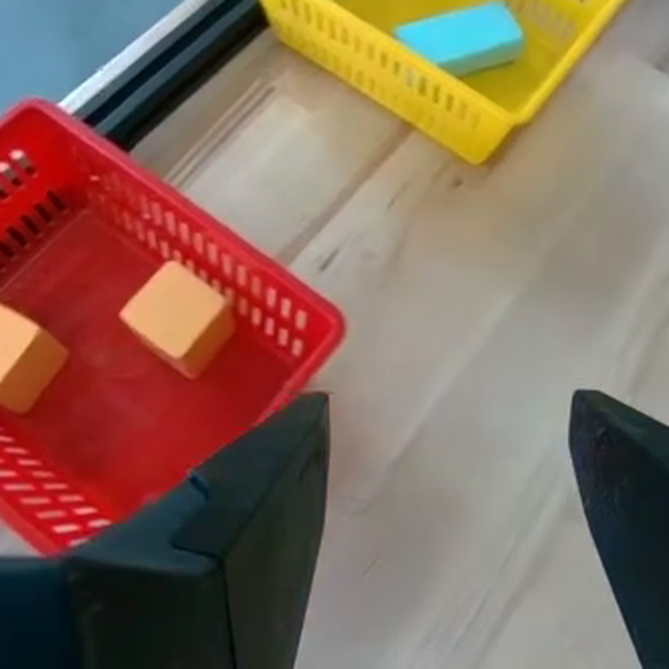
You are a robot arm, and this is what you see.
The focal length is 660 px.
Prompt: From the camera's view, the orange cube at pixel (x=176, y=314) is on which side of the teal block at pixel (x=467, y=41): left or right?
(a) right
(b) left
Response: b

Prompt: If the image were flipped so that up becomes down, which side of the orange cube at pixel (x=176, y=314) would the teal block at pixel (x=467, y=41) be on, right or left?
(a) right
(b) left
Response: a

